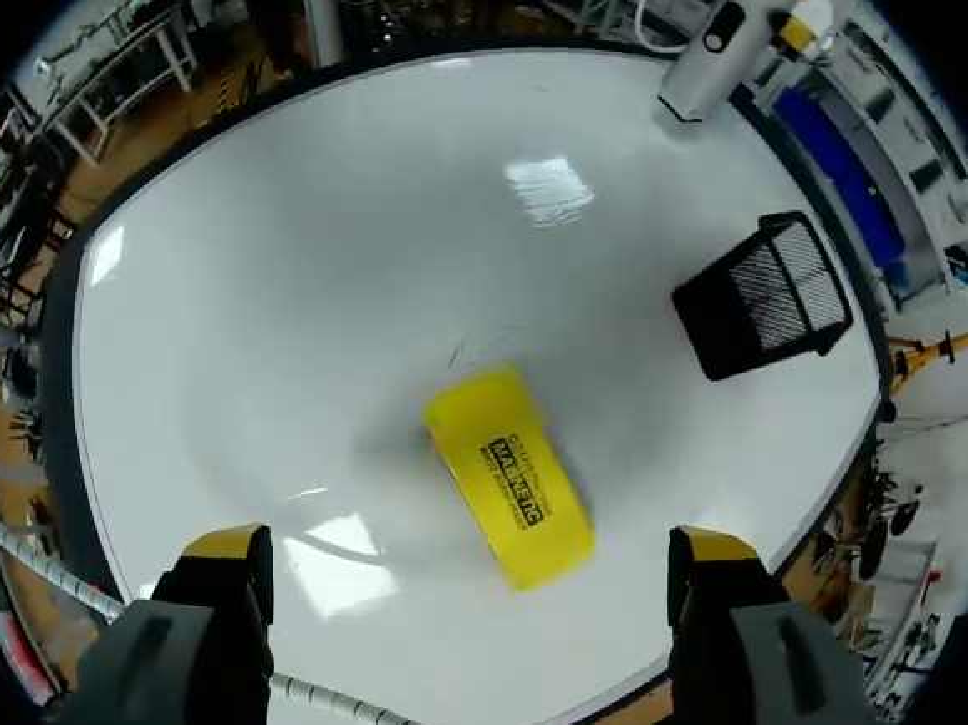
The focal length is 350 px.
**Would a ruler show the yellow eraser as wider than 3 cm? True or false?**
true

